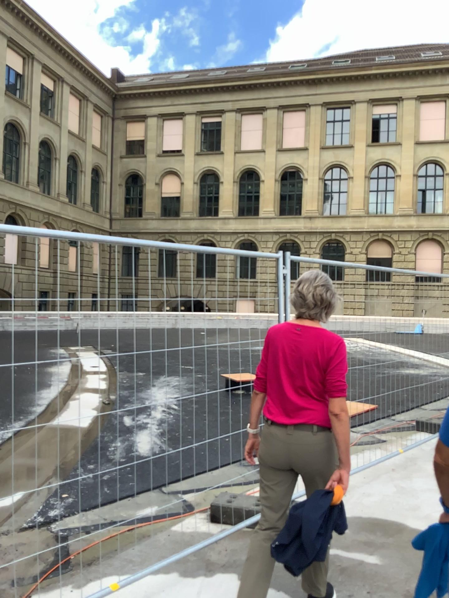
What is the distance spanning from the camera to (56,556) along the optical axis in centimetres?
310

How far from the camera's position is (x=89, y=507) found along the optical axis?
12.6 feet

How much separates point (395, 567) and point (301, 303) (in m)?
1.85

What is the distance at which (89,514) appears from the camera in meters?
3.74

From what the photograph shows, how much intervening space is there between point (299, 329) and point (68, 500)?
255 centimetres

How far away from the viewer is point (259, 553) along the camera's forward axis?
2.30m

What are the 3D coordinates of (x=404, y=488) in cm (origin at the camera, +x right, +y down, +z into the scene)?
(152, 162, 419)

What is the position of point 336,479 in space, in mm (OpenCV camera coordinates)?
(508, 830, 2256)

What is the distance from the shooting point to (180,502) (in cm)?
394

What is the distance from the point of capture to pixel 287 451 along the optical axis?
2330 mm

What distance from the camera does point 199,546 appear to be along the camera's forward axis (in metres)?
3.22

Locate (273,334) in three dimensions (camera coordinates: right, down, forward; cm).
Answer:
(24, 18, 244)

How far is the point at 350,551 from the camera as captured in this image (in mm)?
3242

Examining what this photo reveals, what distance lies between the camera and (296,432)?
232 centimetres
